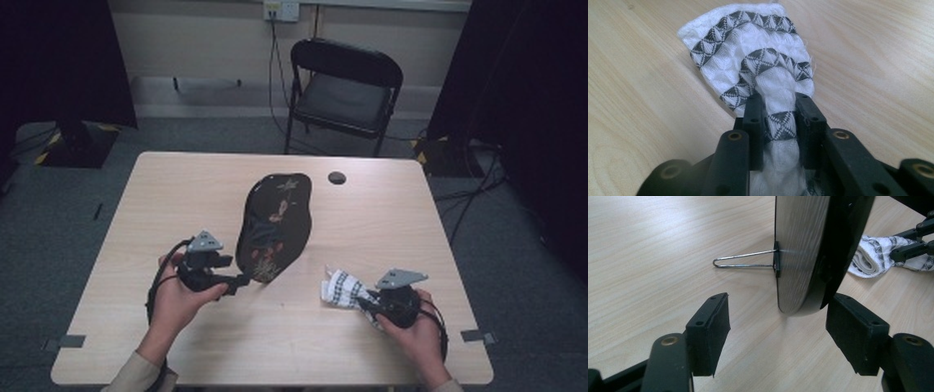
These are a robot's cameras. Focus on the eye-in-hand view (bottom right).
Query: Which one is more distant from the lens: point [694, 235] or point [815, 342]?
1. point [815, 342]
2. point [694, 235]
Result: 2
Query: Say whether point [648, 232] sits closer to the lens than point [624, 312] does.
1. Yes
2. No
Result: 2
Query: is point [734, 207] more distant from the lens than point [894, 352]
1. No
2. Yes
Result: 2
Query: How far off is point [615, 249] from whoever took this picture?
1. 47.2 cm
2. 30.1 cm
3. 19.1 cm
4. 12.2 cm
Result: 3
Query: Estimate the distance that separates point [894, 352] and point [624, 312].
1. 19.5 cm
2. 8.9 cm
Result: 1
